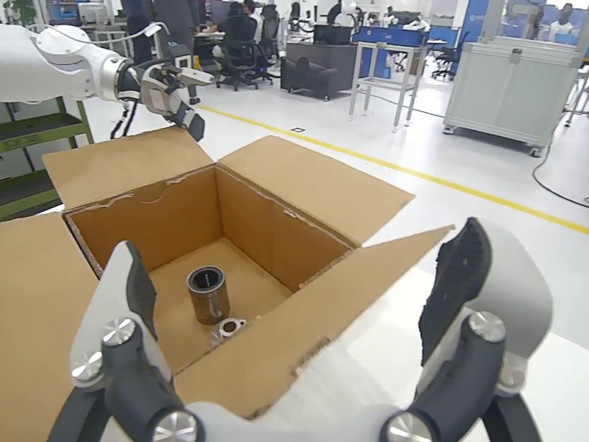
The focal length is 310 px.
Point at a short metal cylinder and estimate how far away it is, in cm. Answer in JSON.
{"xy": [207, 282], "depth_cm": 43.3}
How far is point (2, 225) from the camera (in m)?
0.342
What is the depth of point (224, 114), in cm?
374.6
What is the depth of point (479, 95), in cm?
312.0
